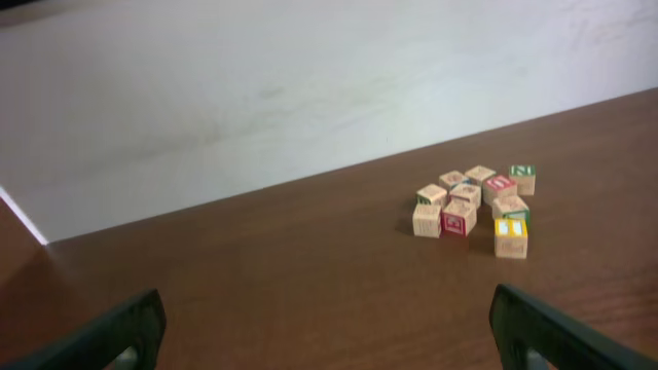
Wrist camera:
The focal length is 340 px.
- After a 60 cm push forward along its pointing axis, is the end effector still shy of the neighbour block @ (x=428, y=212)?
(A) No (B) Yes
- A
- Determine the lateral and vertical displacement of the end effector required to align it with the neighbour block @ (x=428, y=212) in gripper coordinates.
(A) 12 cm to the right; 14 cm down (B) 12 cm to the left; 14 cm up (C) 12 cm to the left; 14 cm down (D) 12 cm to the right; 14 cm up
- A
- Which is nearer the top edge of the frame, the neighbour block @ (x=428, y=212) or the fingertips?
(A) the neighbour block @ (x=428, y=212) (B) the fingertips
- A
